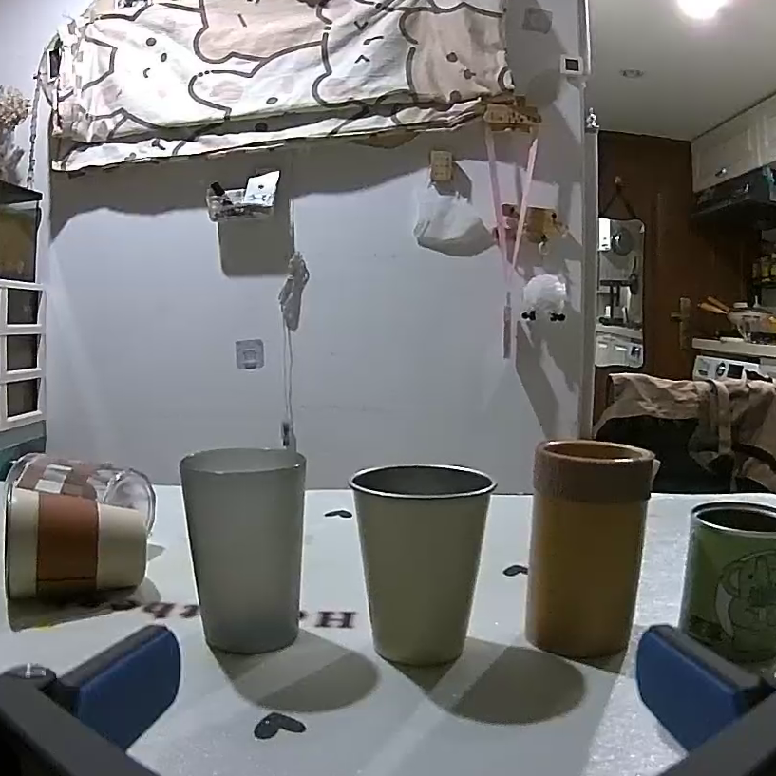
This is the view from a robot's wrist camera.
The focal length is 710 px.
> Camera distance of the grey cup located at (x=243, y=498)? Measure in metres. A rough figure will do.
0.38 m.
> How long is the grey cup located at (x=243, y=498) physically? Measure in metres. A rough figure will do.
0.12 m.
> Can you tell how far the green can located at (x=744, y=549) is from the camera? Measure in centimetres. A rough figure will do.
37 cm.
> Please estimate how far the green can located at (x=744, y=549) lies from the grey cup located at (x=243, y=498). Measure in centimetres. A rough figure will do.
28 cm.
